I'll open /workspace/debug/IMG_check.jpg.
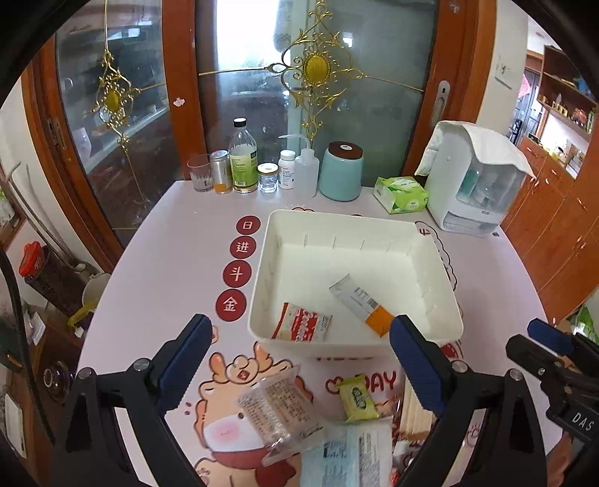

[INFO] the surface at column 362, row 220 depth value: 42.1 centimetres.
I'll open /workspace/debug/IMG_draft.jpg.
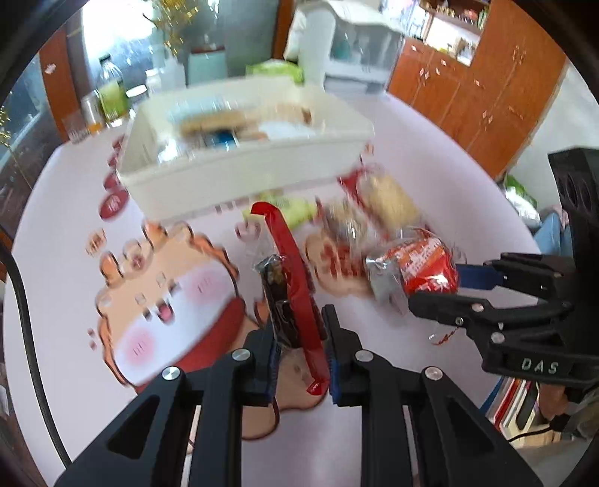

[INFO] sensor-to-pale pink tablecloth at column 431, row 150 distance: 45.5 centimetres.
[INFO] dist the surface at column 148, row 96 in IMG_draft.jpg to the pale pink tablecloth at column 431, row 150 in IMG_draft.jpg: 72.1 centimetres.
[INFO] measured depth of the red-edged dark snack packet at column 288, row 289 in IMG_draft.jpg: 8.0 centimetres.
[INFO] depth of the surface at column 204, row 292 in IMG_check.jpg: 39.6 centimetres.
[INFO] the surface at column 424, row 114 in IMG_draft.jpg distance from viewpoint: 157.7 centimetres.
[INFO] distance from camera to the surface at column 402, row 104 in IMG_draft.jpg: 62.0 centimetres.
